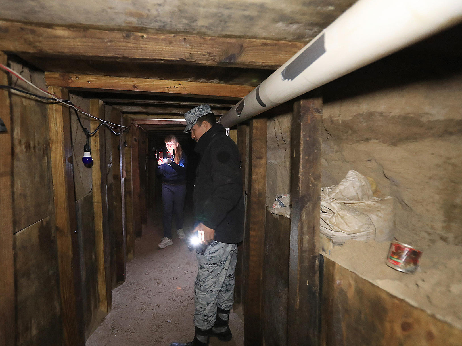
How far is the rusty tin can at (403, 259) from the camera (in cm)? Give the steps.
Edges: (388, 252), (418, 262)
True size ~ 12.6 cm
Size in pixels = sqrt((418 - 388)**2 + (262 - 252)**2) = 32 px
Focal length ~ 240 px
Distance = focal length * true size / size in pixels = 240 * 12.6 / 32 = 94.5 cm
